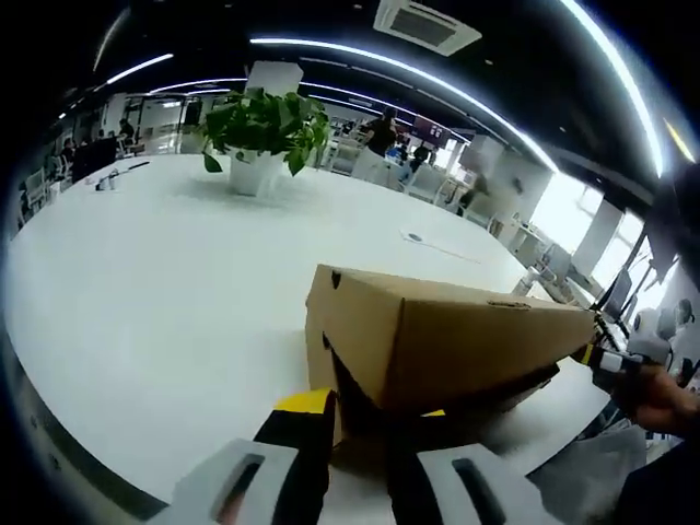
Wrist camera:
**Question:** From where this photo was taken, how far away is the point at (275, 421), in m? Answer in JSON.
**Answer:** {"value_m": 0.07}

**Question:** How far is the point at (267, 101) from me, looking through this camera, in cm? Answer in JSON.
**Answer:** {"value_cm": 35}

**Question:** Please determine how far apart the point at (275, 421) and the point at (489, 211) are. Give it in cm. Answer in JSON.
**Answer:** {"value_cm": 334}

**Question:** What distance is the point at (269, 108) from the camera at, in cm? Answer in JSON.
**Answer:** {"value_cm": 36}

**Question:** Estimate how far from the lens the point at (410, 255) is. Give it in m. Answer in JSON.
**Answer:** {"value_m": 0.52}

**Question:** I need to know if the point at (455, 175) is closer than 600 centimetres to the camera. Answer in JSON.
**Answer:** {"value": true}

